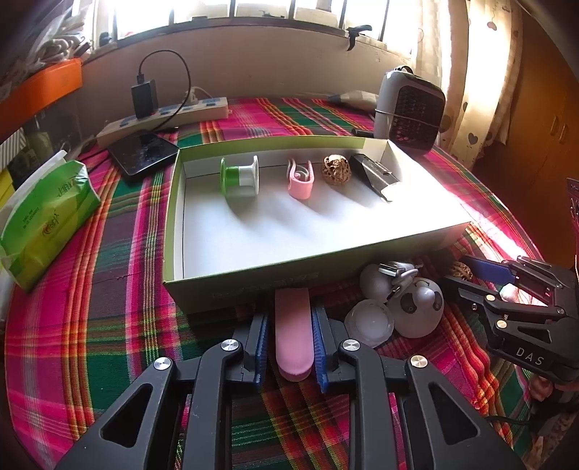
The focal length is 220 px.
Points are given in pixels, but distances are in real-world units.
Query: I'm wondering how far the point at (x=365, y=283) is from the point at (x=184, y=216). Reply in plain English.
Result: Approximately 14.7 centimeters.
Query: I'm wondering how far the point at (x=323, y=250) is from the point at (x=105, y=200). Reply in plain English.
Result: Approximately 22.9 centimeters.
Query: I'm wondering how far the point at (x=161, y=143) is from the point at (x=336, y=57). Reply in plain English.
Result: Approximately 49.5 centimeters.
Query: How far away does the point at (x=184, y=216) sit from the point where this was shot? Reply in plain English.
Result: Somewhere near 16.8 centimeters.
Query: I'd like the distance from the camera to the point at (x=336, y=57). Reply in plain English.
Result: It's roughly 41.9 centimeters from the lens.
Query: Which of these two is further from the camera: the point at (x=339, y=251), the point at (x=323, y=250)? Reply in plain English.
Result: The point at (x=323, y=250) is deeper.
